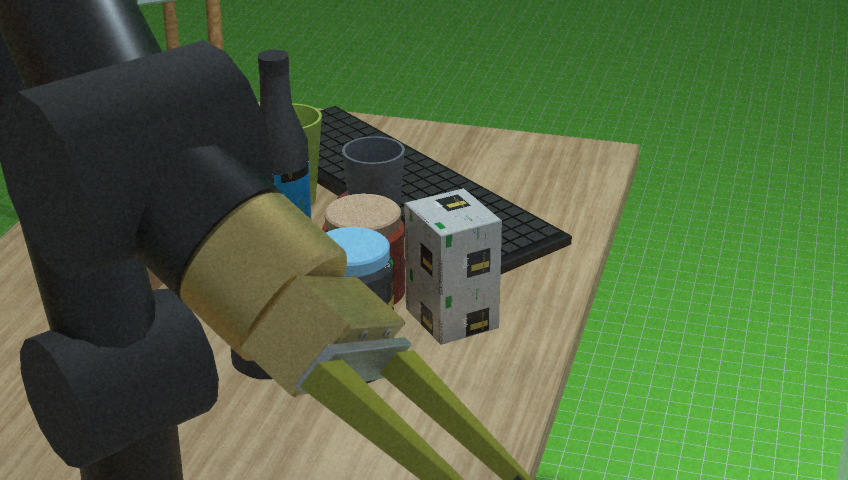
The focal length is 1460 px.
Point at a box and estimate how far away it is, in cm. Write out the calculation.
Location: (452, 265)
Edge pixels: (453, 191), (453, 340)
Size in the image = 340 - 191 = 149 px
Real size ≈ 14.3 cm
Distance from the camera = focal length · real size / size in the image = 1460 · 14.3 / 149 = 140.1 cm
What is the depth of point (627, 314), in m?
2.599
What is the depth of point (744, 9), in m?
3.933
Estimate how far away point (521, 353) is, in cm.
138.4
